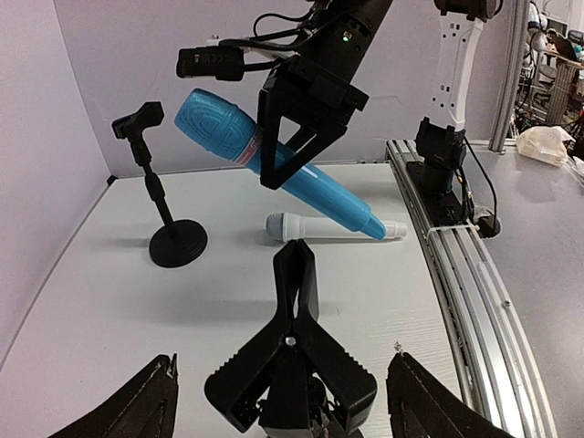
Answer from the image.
### How far is it, along the gripper's heading, from the fingertips to the white microphone at pixel column 285, row 227? A rough figure will do.
Approximately 38 cm.

### sideways + vertical offset from gripper axis to the light blue microphone at pixel column 213, row 122
A rough figure will do.
Approximately 5 cm to the left and 5 cm up.

